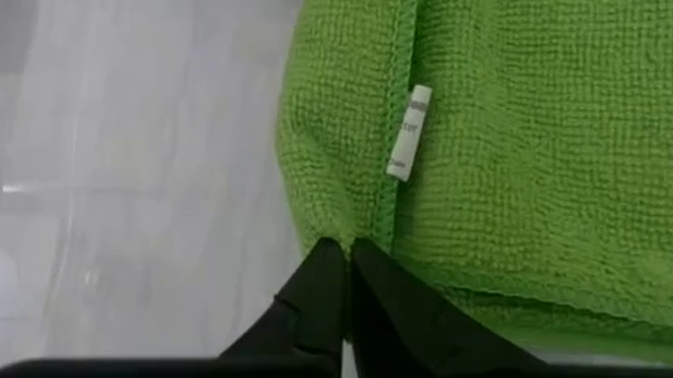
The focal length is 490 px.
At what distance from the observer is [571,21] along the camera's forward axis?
0.412 ft

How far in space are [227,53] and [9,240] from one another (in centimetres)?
10.9

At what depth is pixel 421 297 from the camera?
77 millimetres

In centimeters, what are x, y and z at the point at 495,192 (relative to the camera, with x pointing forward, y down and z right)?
(11.8, 0.1, 3.7)

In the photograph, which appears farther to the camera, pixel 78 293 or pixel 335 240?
pixel 78 293

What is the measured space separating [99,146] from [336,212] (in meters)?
0.102

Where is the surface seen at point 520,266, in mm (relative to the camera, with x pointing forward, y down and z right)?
(113, 17, 41)

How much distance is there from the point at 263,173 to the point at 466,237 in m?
0.062

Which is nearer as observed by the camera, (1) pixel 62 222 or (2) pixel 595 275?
(2) pixel 595 275

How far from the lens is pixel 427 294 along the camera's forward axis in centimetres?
7.8

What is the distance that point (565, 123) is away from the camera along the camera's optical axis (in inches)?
4.77

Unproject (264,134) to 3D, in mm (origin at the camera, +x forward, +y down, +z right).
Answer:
(146, -17, -22)

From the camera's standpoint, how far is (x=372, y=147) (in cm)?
11.8

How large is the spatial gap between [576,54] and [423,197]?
0.173ft

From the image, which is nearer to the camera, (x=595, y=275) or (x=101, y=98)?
(x=595, y=275)

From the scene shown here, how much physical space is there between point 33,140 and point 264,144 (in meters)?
0.099

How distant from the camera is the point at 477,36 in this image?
0.419 ft

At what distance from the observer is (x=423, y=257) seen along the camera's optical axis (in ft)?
0.389

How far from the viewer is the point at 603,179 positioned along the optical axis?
0.383ft

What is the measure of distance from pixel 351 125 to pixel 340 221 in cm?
2.4

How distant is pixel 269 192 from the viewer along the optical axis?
0.142 meters
